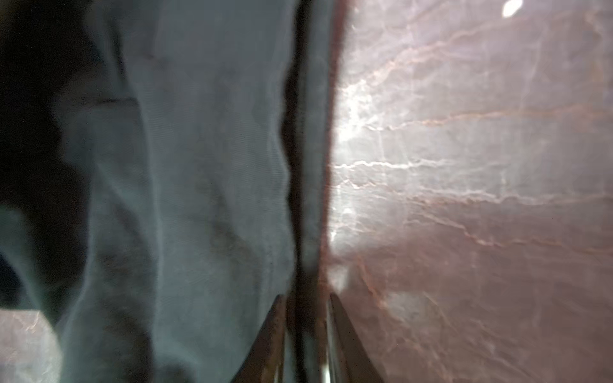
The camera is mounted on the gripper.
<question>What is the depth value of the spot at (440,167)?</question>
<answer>9.4 cm</answer>
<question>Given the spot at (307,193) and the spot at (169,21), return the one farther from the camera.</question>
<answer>the spot at (169,21)</answer>
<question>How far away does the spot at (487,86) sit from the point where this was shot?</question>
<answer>9.0 cm</answer>
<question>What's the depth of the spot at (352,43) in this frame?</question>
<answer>11.5 cm</answer>
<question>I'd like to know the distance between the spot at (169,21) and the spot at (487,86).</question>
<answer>17.4 cm</answer>
